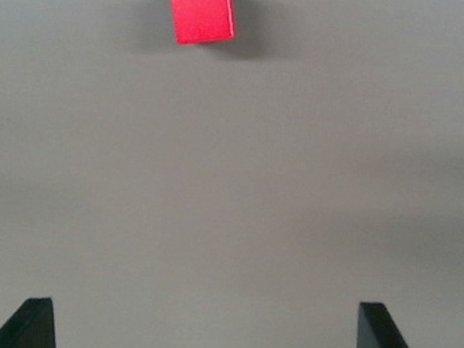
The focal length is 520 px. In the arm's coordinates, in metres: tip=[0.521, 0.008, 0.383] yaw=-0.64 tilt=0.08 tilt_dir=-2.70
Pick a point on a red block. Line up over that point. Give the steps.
Red block: pixel (202, 4)
Where the gripper would land: (245, 114)
Gap right in the picture ≈ -0.032 m
Gap up in the picture ≈ 0.110 m
Picture right, in the arm's axes = (cos(yaw), sin(yaw)) = (cos(-0.64), sin(-0.64)) = (0.802, -0.597)
Picture up, in the arm's axes = (-sin(yaw), cos(yaw)) = (0.597, 0.802)
Move = gap right × picture right + gap up × picture up = -0.032 × (0.802, -0.597) + 0.110 × (0.597, 0.802) = (0.040, 0.107) m
Goal = tip + move = (0.521, 0.008) + (0.040, 0.107) = (0.561, 0.115) m
Distance to move = √(0.040² + 0.107²) = 0.114 m
Lined up before the move (within 0.02 m)? 0.114 ≥ 0.02, so no
